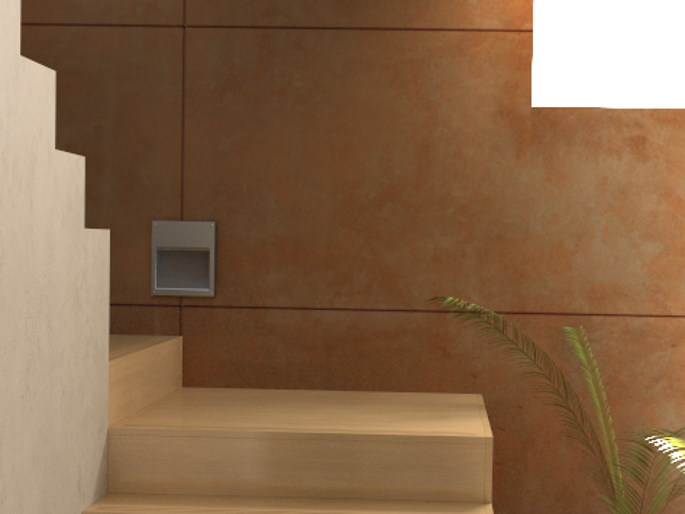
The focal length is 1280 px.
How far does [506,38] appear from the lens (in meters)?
4.42

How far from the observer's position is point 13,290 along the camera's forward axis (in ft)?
8.99

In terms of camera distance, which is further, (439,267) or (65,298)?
(439,267)

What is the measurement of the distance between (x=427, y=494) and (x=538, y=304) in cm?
117

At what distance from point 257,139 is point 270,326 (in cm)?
65

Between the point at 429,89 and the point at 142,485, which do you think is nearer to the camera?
the point at 142,485

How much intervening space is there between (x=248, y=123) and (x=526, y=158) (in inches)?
38.2

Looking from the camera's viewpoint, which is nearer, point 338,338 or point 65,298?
point 65,298

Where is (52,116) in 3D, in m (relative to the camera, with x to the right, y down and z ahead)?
(-0.67, -0.32, 3.00)

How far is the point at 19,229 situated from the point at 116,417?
98 centimetres

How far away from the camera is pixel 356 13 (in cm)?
446

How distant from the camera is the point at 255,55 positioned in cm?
449

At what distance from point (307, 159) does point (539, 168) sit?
80 cm

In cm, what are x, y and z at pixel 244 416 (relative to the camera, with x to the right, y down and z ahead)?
(-29, 47, 379)

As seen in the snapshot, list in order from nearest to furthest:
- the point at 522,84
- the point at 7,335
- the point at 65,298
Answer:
the point at 7,335, the point at 65,298, the point at 522,84

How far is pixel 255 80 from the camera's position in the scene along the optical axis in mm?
4492

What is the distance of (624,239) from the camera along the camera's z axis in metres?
4.40

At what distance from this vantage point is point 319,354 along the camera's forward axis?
176 inches

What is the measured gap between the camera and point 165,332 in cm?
452

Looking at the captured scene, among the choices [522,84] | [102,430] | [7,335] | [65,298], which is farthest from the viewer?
[522,84]

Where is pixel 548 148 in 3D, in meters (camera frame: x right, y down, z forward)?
(0.71, -0.37, 4.42)

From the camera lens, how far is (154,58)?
4.52 meters

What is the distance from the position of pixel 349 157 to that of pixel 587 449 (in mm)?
1309
